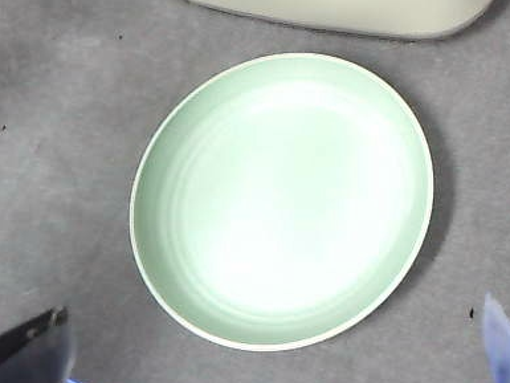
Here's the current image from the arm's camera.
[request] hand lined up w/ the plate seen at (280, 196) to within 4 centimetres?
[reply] no
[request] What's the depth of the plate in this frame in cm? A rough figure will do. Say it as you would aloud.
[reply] forty centimetres
